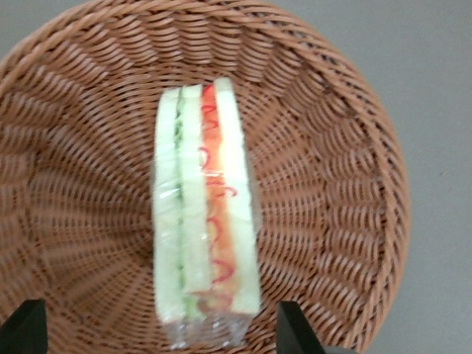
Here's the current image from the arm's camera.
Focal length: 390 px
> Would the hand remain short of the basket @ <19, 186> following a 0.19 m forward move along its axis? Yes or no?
No
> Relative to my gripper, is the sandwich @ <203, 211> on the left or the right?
Right
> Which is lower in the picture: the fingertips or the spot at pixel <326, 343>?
The spot at pixel <326, 343>
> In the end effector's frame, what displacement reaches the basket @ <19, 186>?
112 mm to the left, 28 mm up, 125 mm forward
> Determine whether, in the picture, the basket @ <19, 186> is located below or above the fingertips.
Above
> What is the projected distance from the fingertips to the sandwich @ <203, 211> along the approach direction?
34 mm
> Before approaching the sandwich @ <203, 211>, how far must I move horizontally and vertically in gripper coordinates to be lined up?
17 mm to the right, 32 mm up
